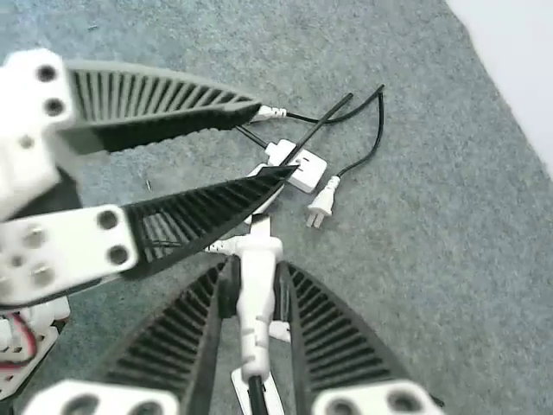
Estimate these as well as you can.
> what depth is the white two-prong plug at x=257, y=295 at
12.0 cm
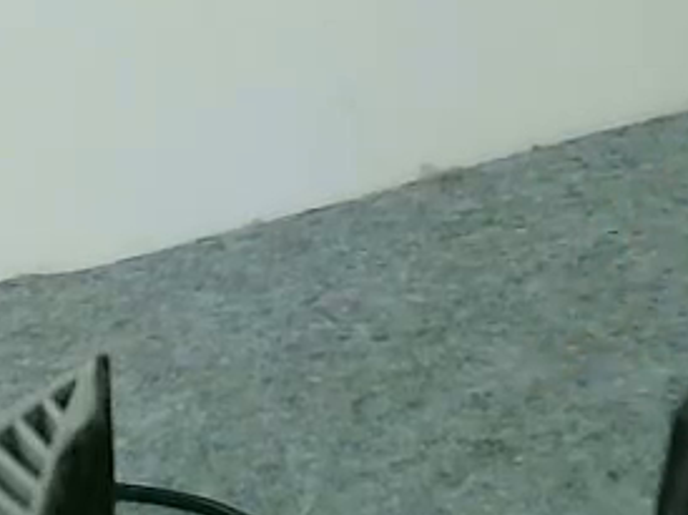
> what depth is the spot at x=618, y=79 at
48.3 cm
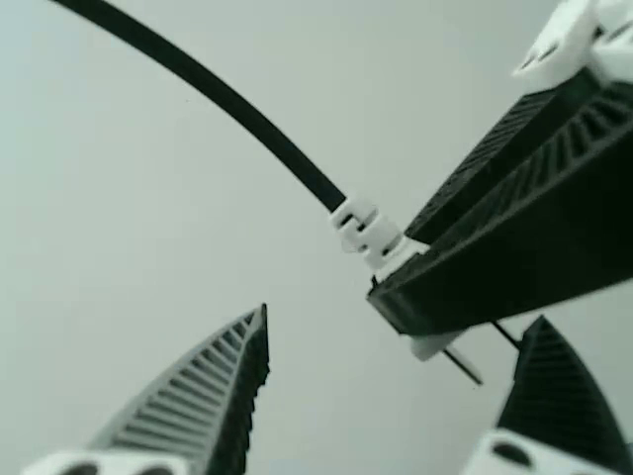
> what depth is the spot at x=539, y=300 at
8.1 cm
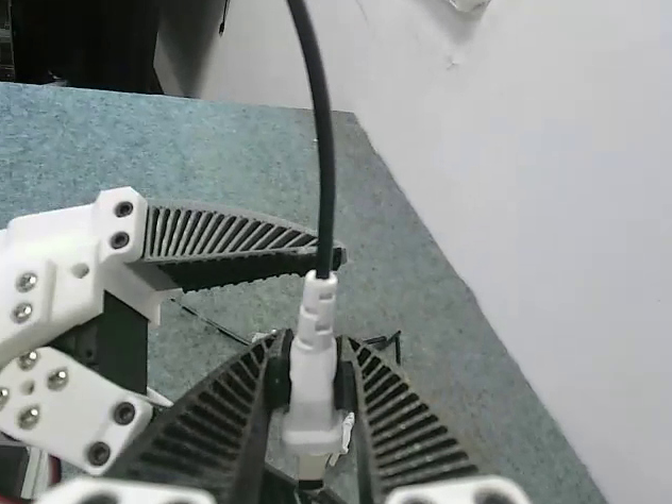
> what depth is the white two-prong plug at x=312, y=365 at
11.6 cm
